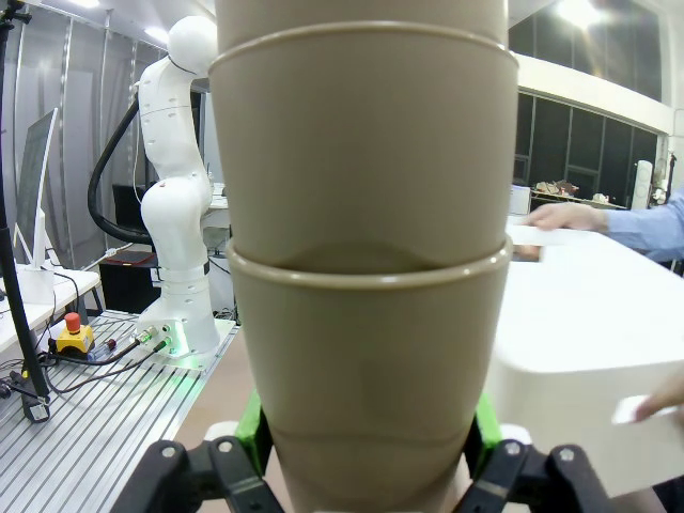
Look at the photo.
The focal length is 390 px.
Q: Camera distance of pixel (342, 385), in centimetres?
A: around 8.5 cm
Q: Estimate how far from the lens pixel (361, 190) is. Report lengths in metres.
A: around 0.068 m
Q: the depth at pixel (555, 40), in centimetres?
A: around 482.0 cm
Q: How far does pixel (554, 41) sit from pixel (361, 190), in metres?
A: around 7.109 m
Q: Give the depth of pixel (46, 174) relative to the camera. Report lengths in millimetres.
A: around 2747 mm
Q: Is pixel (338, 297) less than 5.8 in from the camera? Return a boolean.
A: true
